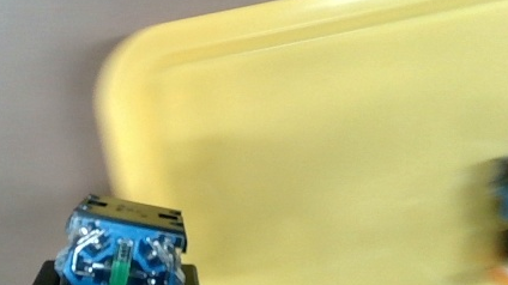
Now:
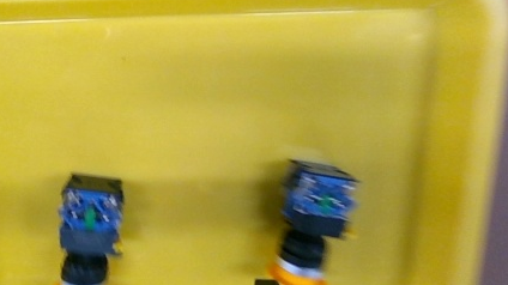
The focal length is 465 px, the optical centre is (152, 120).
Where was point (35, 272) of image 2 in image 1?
out of view
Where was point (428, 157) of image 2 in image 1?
out of view
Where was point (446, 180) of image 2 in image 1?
out of view
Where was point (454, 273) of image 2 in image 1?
out of view
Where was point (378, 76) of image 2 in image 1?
out of view
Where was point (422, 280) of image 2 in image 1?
out of view
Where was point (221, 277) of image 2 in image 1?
out of view
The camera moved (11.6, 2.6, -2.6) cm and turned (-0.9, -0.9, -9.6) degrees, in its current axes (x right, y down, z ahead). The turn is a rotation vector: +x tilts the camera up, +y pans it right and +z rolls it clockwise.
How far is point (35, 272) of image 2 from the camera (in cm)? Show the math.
Match in image 1: out of view, so can't triangulate
Depth ≈ 30.8 cm
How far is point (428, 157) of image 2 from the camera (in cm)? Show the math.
Match in image 1: out of view, so can't triangulate
Depth ≈ 29.6 cm
